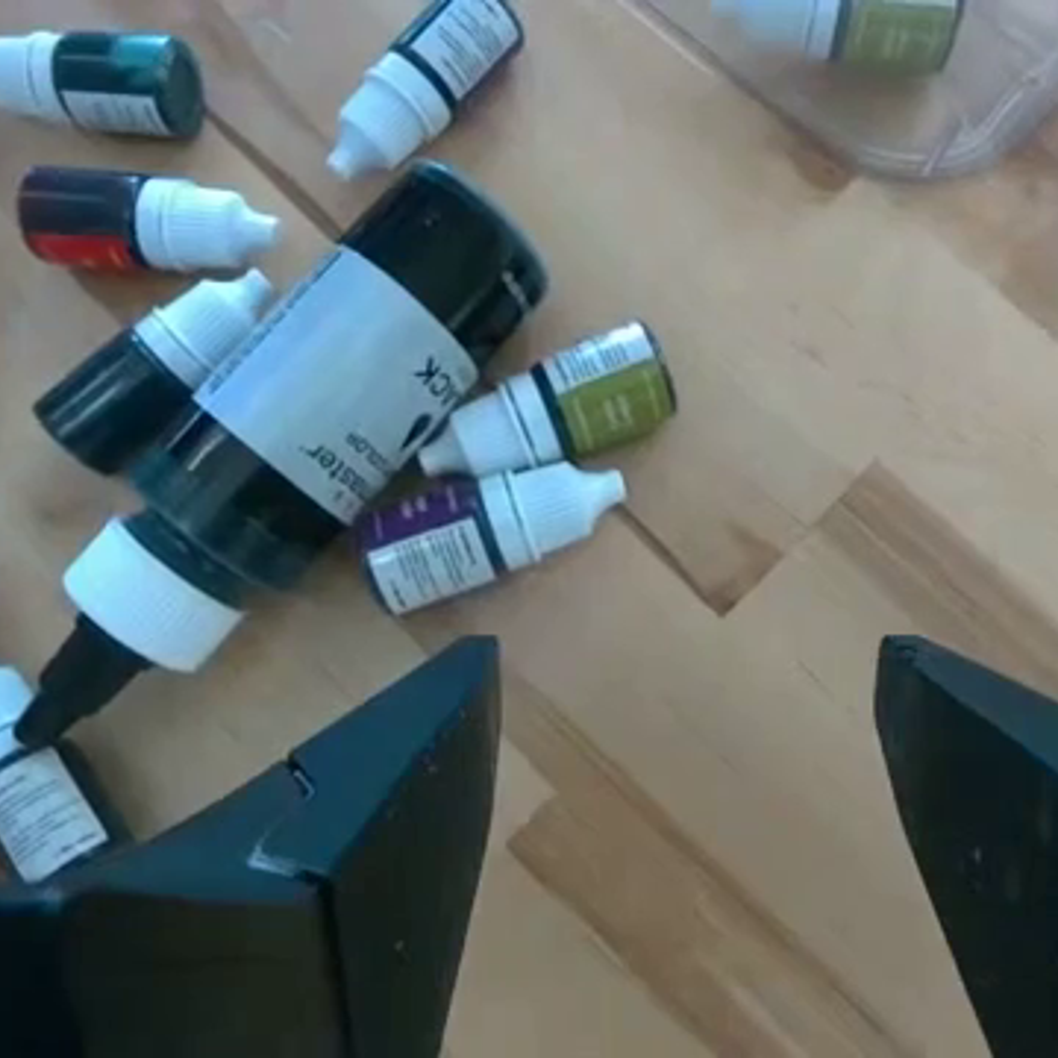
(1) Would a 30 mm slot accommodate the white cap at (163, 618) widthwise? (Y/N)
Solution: Y
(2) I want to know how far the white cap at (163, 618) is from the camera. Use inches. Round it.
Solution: 6 in
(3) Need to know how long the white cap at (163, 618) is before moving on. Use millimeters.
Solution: 26 mm
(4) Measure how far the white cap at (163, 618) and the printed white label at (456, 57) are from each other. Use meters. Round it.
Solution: 0.12 m
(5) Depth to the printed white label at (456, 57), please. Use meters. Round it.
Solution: 0.19 m
